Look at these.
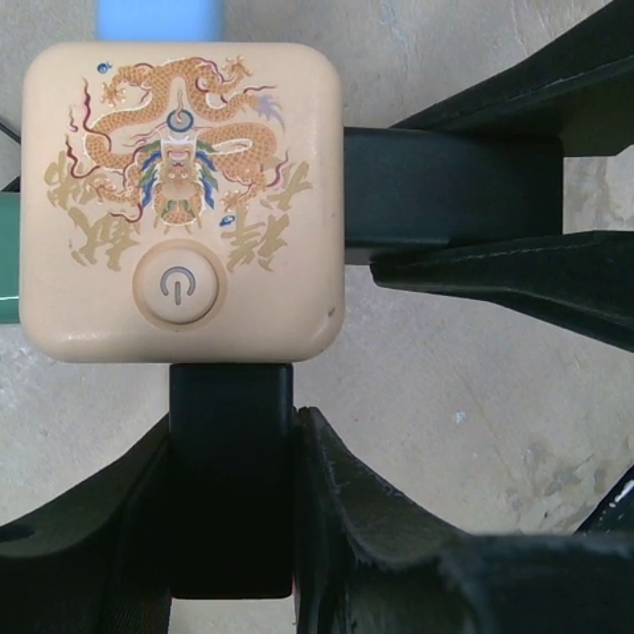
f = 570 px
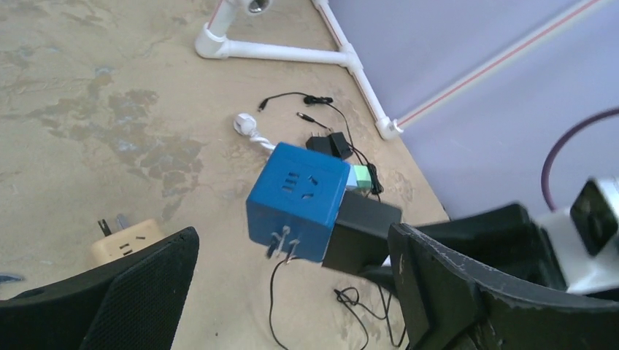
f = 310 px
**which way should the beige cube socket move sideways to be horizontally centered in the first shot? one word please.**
Right.

